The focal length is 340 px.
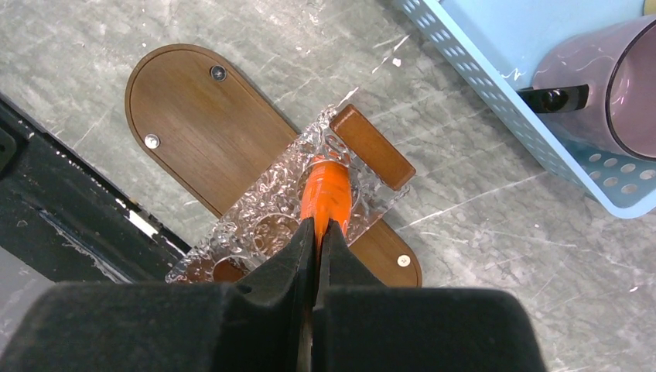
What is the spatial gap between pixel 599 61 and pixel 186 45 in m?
0.278

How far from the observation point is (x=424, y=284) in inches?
13.21

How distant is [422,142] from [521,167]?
0.308 feet

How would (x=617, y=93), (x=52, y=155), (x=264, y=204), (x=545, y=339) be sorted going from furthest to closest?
(x=545, y=339), (x=52, y=155), (x=617, y=93), (x=264, y=204)

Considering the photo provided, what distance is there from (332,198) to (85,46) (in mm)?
260

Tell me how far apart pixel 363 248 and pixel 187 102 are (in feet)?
0.617

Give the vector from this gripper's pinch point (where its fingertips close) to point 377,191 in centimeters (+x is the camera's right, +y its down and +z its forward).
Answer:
(3.4, -1.4, 6.8)

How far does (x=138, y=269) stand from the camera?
33.2 cm

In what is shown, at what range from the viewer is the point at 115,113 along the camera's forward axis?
0.291m

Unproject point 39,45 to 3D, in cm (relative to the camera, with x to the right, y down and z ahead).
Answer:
(-24.4, -11.5, 27.6)

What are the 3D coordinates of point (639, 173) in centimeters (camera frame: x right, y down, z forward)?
(21.5, -0.7, 23.4)

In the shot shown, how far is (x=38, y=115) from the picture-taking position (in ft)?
0.957

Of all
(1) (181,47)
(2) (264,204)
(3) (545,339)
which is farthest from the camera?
(3) (545,339)

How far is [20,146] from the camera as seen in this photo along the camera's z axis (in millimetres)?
296

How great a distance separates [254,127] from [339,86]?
0.259ft

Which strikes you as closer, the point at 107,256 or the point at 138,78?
the point at 138,78

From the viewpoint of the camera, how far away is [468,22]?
0.265 m

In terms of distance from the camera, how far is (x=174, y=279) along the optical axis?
0.785 feet

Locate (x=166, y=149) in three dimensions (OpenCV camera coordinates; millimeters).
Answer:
(-136, -29, 272)

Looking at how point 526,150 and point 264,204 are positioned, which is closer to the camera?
point 264,204

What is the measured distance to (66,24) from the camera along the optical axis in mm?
271

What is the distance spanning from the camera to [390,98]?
28.5cm

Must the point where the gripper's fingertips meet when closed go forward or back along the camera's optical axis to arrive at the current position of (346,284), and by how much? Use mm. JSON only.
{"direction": "back", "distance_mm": 70}

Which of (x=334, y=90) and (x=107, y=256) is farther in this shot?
(x=107, y=256)

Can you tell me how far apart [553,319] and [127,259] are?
439mm

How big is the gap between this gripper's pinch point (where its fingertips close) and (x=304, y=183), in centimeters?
7.4

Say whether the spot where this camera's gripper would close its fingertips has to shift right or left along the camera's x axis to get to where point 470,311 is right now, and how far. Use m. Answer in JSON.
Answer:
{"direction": "right", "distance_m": 0.019}
